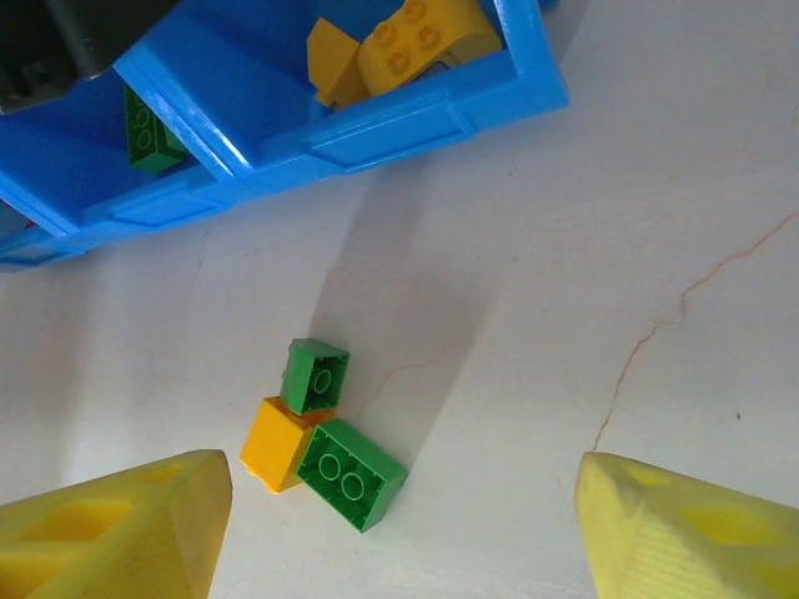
What two moves in the plane normal to the approach direction would put the TCP in line with the green brick at [156, 150]? No need to be exact.
Shift it 16 centimetres left and 2 centimetres up.
What two moves in the plane normal to the approach direction would put the TCP in line with the green lego at [356, 477]? No need to be exact.
Shift it 2 centimetres left and 12 centimetres down.
What two moves in the plane normal to the approach direction would put the TCP in line with the translucent blue plastic tray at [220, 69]? No need to be exact.
Shift it 8 centimetres left and 7 centimetres up.
